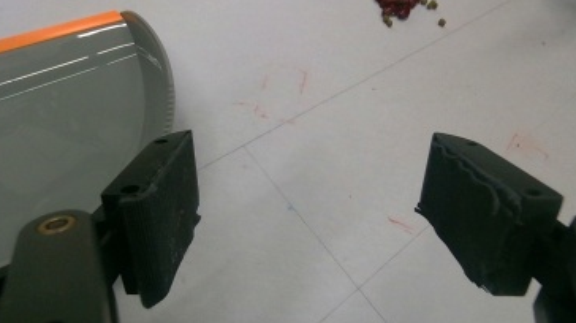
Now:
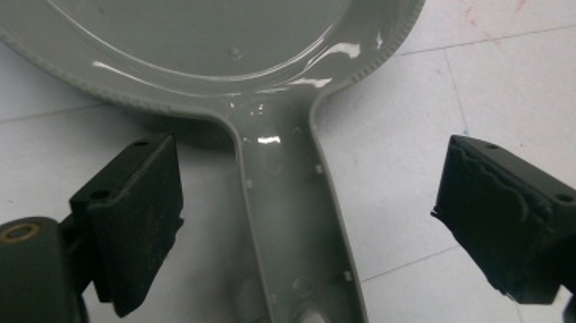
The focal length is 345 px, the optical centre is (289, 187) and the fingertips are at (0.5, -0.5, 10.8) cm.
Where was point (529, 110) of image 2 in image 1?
[344, 163]
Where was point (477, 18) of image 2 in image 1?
[266, 111]
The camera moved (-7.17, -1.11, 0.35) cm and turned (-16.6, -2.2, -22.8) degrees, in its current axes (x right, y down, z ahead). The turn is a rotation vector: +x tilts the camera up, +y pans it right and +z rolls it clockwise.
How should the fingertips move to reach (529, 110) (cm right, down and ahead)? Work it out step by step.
Match in image 1: (344, 163)
Lens distortion: small
With the camera's turn undone = (344, 163) rotated by (16.6, 2.2, 22.8) degrees = (387, 88)
Shift in x = 387 − 529 = -142 px
Pixels from centre = 387 − 289 = 98 px
Depth = (focal length × move right − pixels from centre × move ahead) ÷ shift = (345 × (-7.17) − 98 × 0.35) ÷ (-142) = (-2473.65 − 34.3) ÷ (-142) = -2507.95 ÷ (-142) = 17.7 cm
Right of the camera ≈ 12.5 cm
Down from the camera ≈ -4.0 cm
From the fingertips = (right, down, depth) − fingertips = (12.5, -4.0, 17.7) − (0.5, -0.5, 10.8) = (12.0, -3.5, 6.9) cm
Would the fingertips close on that exact spot? no
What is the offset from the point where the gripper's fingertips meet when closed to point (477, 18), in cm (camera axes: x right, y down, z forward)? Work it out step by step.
Match in image 1: (266, 111)
Lens distortion: small
With the camera's turn undone = (266, 111) rotated by (16.6, 2.2, 22.8) degrees = (333, -2)
Shift in x = 333 − 477 = -144 px
Pixels from centre = 333 − 289 = 44 px
Depth = (focal length × move right − pixels from centre × move ahead) ÷ shift = (345 × (-7.17) − 44 × 0.35) ÷ (-144) = (-2473.65 − 15.4) ÷ (-144) = -2489.05 ÷ (-144) = 17.3 cm
Right of the camera = (x − centre x) × depth ÷ focal length = (477 − 289) × 17.3 ÷ 345 = 9.4 cm
Down from the camera = (y − centre y) × depth ÷ focal length = (18 − 187) × 17.3 ÷ 345 = -8.5 cm
From the fingertips = (right, down, depth) − fingertips = (9.4, -8.5, 17.3) − (0.5, -0.5, 10.8) = (8.9, -8.0, 6.5) cm
Would the fingertips close on that exact spot? no
